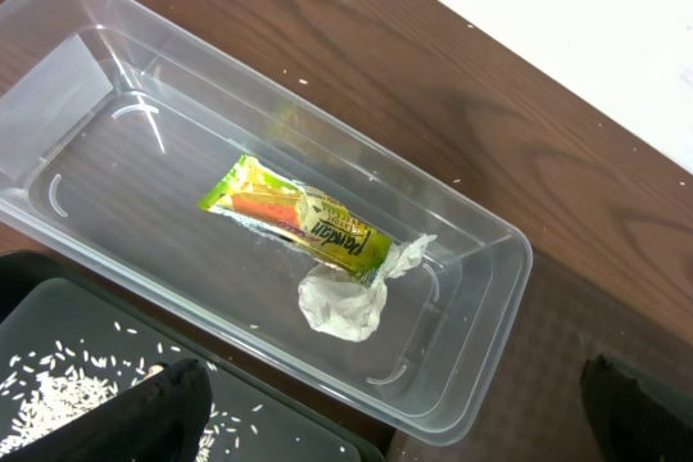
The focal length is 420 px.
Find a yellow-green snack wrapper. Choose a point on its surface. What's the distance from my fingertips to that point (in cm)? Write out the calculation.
Where the fingertips would meet: at (388, 379), depth ≈ 9.5 cm
Yellow-green snack wrapper: at (271, 203), depth ≈ 30.2 cm
Forward = object depth - fingertip depth = 30.2 - 9.5 = 20.7 cm
Right of the fingertips ≈ -8.7 cm
Down from the fingertips ≈ -5.4 cm
Distance = sqrt(forward^2 + right^2 + down^2) = sqrt(20.7^2 + (-8.7)^2 + (-5.4)^2) = 23.1 cm
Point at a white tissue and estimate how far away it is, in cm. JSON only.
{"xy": [340, 303], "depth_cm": 28.4}
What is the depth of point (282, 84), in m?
0.359
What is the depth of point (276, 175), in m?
0.311
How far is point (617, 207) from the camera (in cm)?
41.8
